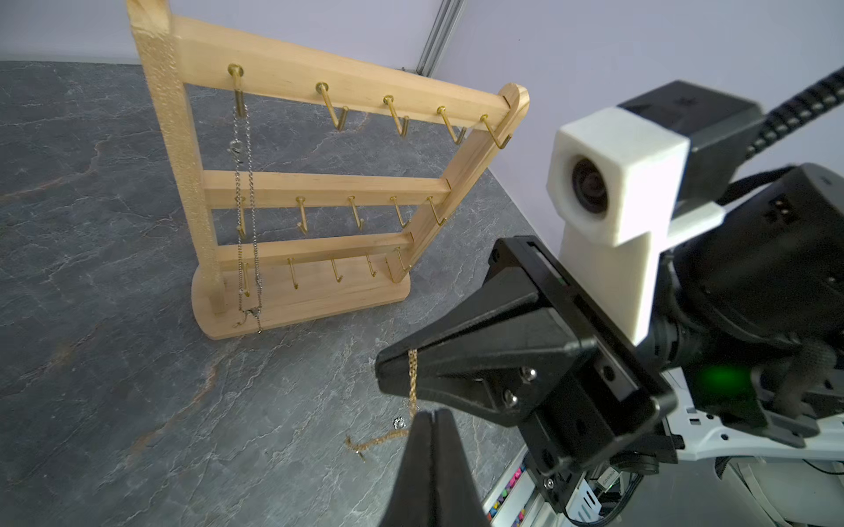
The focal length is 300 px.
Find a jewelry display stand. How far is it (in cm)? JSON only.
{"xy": [312, 279], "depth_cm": 37.3}
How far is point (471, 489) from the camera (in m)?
0.064
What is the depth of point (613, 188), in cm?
7.4
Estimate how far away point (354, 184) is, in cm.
24.6
